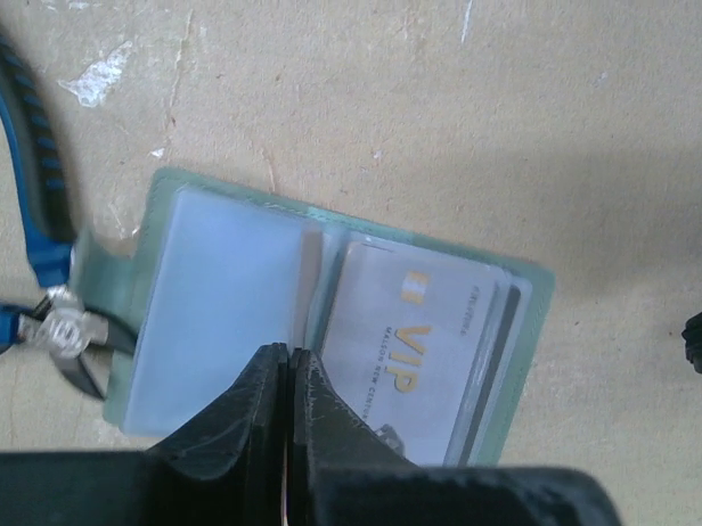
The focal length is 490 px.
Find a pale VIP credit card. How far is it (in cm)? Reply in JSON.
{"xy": [415, 296], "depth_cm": 18.8}
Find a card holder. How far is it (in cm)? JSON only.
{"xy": [254, 270], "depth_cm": 18.6}
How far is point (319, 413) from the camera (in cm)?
9.0
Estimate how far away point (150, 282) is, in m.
0.192
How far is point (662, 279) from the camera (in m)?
0.200
